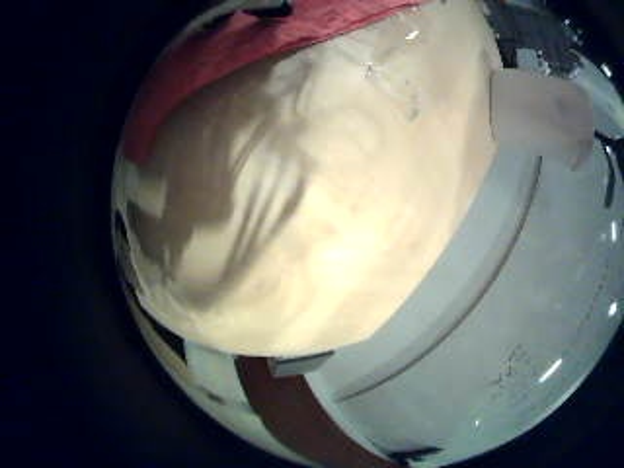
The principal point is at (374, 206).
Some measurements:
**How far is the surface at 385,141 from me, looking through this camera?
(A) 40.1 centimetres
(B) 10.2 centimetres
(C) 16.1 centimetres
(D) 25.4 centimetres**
(B) 10.2 centimetres

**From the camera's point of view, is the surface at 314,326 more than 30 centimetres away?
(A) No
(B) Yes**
(A) No

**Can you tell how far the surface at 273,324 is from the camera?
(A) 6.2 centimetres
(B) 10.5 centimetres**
(B) 10.5 centimetres

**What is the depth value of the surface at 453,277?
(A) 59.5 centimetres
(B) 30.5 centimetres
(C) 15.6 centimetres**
(A) 59.5 centimetres

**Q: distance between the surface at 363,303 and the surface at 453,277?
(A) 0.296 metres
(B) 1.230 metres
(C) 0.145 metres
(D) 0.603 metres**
(D) 0.603 metres

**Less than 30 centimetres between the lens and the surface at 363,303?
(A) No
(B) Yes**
(B) Yes

